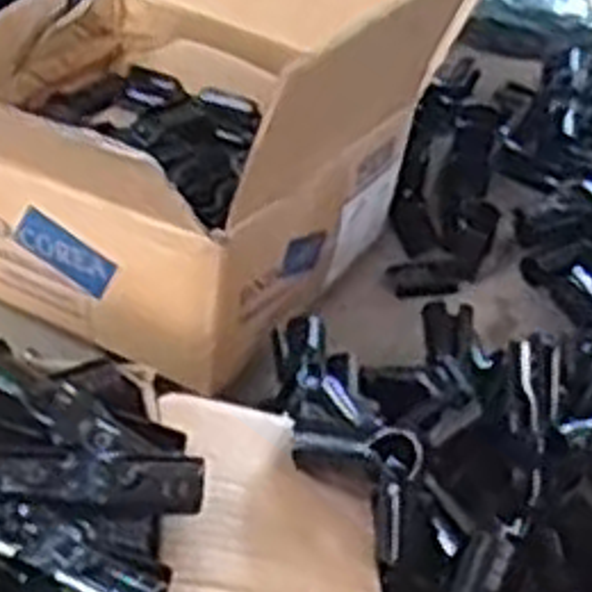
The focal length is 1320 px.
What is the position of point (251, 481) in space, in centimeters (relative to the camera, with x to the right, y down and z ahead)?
(-2.8, 11.3, 81.1)

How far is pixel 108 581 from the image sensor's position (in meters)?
0.678

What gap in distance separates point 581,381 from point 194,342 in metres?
0.266

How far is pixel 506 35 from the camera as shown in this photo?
4.401ft

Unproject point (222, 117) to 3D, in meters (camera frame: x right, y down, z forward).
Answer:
(-0.065, -0.157, 1.154)

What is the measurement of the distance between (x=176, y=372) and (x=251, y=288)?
0.080 m

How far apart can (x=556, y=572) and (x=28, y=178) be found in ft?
1.428

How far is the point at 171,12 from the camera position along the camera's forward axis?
117.9 cm

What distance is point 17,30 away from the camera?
1.112 metres

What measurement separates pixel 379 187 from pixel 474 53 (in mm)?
316

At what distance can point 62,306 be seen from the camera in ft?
3.252

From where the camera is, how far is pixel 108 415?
2.579ft

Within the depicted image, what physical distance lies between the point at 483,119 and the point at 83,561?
0.662 m

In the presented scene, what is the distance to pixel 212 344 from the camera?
2.996 ft

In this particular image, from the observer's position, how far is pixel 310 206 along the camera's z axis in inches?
38.01

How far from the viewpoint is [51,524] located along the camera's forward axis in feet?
2.325

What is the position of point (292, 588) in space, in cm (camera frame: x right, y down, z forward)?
(-0.3, 16.7, 76.4)
